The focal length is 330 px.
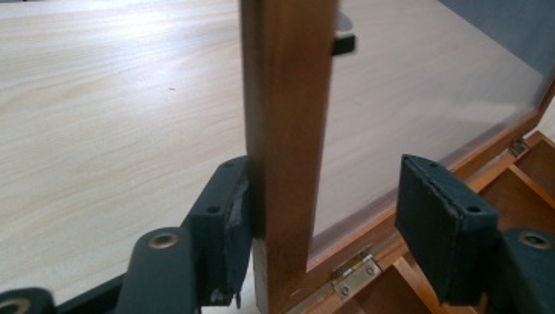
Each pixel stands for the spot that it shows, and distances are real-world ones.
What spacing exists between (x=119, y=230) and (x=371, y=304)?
0.14m

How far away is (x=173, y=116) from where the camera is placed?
239 mm

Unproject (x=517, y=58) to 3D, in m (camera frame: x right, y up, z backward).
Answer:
(0.129, 0.053, -0.171)

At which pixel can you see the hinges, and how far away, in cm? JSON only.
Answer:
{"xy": [356, 270], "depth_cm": 13.1}

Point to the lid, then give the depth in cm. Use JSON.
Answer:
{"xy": [287, 130], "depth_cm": 6.9}

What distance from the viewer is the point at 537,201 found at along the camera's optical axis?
207 mm

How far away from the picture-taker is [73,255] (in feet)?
0.55

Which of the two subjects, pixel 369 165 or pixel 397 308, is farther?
pixel 397 308

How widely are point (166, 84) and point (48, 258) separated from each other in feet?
0.47

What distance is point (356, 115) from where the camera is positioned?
0.298 feet

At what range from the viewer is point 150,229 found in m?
0.18

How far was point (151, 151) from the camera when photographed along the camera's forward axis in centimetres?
21.7

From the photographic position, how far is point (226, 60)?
0.29 m

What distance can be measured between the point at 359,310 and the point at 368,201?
0.08 metres

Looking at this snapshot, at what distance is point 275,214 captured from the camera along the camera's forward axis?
0.08 meters

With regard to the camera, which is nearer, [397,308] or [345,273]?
[345,273]

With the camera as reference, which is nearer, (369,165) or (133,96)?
(369,165)

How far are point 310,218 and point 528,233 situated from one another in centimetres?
5.0

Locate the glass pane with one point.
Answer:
(429, 84)

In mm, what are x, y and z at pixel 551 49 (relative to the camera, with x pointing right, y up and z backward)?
(173, 68, -199)
